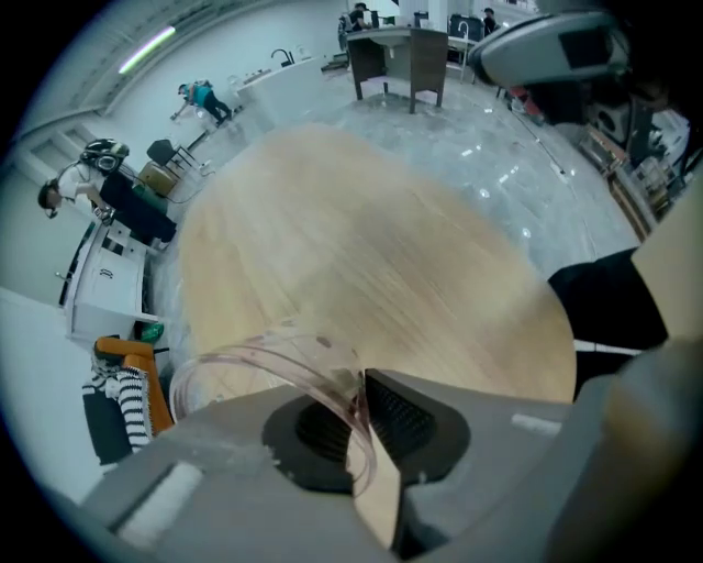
(1) Looking at this photo, what's the depth of pixel (369,159) in centimetres?
Solution: Roughly 25 cm.
(2) Compute the depth of pixel (393,242) in camera coordinates. [centimetres]
Solution: Roughly 19 cm.
(3) which one is more distant pixel (385,351) or pixel (426,227)
Solution: Pixel (426,227), it's more distant.
(4) Compared with pixel (487,324), is pixel (242,208) closer to the camera?
Solution: No
(5) In this picture, how far from the camera is pixel (296,183) in centimetres?
Solution: Somewhere near 26 cm.
